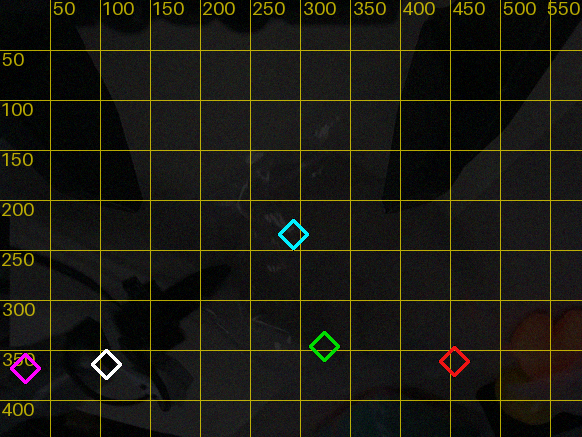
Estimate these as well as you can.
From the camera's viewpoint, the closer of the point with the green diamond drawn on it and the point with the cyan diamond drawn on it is the point with the cyan diamond drawn on it.
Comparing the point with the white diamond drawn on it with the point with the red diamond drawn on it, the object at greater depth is the point with the red diamond drawn on it.
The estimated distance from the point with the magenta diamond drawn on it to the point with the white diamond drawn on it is 0.06 m.
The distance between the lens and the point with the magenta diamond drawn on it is 0.28 m.
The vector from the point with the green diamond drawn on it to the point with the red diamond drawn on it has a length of 0.17 m.
